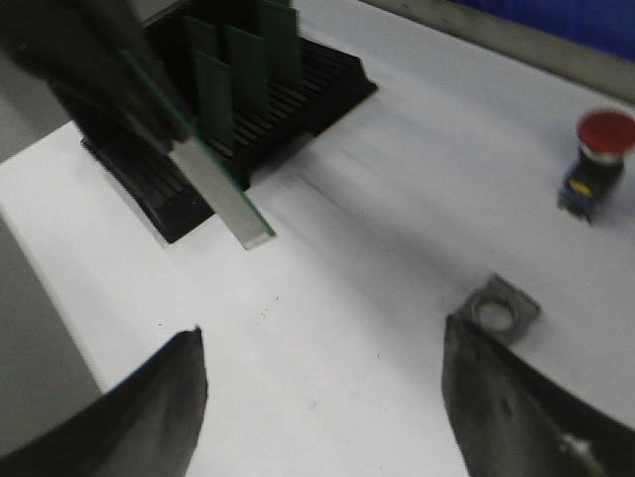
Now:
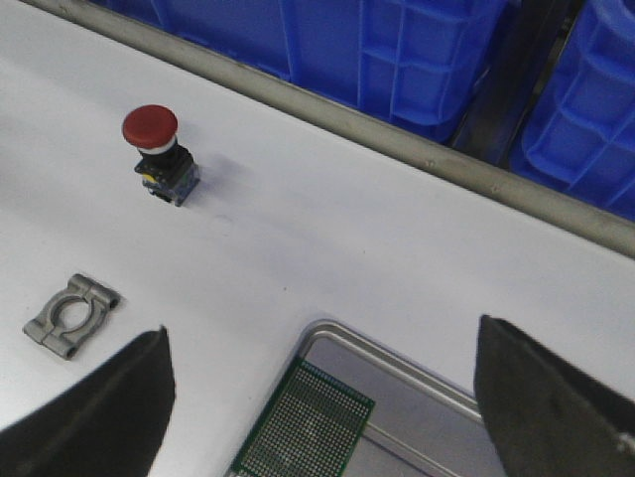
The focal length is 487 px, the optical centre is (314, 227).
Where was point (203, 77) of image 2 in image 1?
[602, 92]
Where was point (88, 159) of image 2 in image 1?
[484, 165]
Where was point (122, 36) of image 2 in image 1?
[511, 49]
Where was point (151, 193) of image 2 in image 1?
[560, 204]
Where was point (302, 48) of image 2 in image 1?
out of view
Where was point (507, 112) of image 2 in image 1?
out of view
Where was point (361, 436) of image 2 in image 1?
out of view
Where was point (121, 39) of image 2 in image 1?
[508, 52]
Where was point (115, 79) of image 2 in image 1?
[503, 91]
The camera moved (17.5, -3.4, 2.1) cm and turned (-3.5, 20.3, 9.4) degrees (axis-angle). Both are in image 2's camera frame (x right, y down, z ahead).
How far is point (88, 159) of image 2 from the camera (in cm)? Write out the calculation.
In image 1: (484, 165)
Lens distortion: small
Without the rotation = (484, 165) rotated by (3.5, -20.3, -9.4) degrees = (292, 126)
Parallax in x = 292 − 88 = 204 px
Pixels from centre = 292 − 314 = -22 px
Depth = (focal length × move right − pixels from centre × move ahead) / parallax = (487 × 17.5 − (-22) × 2.1) / 204 = (8522.5 − (-46.2)) / 204 = 8568.7 / 204 = 42.0 cm
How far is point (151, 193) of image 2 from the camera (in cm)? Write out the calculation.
In image 1: (560, 204)
Lens distortion: small
Without the rotation = (560, 204) rotated by (3.5, -20.3, -9.4) degrees = (363, 155)
Parallax in x = 363 − 151 = 212 px
Pixels from centre = 363 − 314 = 49 px
Depth = (focal length × move right − pixels from centre × move ahead) / parallax = (487 × 17.5 − 49 × 2.1) / 212 = (8522.5 − 102.9) / 212 = 8419.6 / 212 = 39.7 cm
